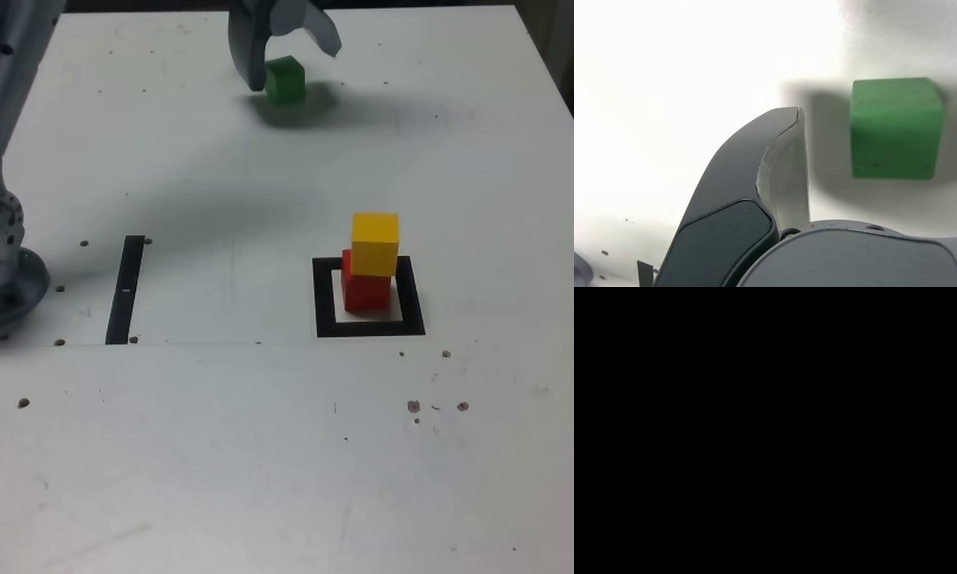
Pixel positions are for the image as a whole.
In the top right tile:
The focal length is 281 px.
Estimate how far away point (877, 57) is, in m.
0.150
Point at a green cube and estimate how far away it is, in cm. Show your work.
Position in the image: (896, 129)
Edges: (849, 128), (943, 128)
Apparent size = 943 - 849 = 94 px
Physical size ≈ 3.9 cm
Distance = focal length × physical size / apparent size = 281 × 3.9 / 94 = 11.7 cm
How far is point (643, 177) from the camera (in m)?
0.242
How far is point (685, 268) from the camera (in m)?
0.061
